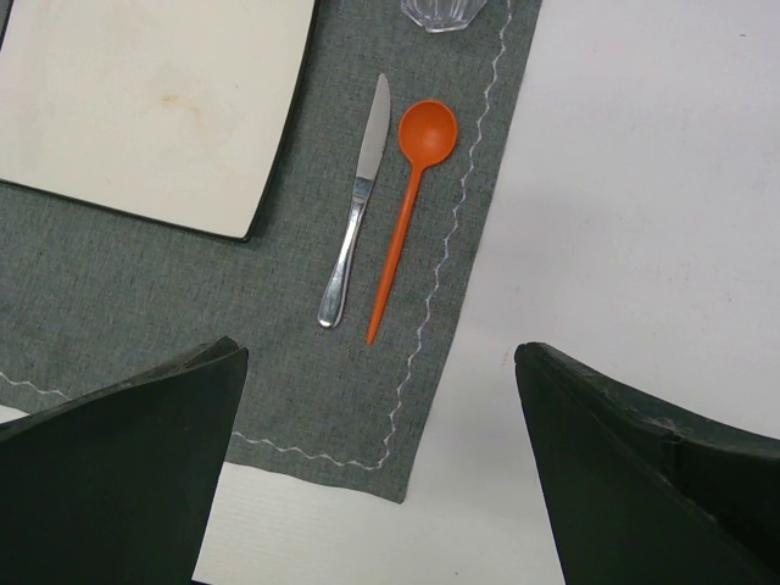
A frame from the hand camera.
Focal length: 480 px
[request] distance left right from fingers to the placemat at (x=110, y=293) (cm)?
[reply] Left by 20.0 centimetres
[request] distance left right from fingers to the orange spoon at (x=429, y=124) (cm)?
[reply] Right by 3.2 centimetres
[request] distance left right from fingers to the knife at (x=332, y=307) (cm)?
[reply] Left by 3.7 centimetres
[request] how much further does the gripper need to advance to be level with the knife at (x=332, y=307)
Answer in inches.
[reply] Approximately 5.1 inches
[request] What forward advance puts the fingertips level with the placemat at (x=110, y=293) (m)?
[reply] Approximately 0.139 metres
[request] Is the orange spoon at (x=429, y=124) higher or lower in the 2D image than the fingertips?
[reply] Higher
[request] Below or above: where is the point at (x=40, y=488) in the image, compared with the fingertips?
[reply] Below
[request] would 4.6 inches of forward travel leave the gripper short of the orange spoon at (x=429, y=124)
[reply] Yes
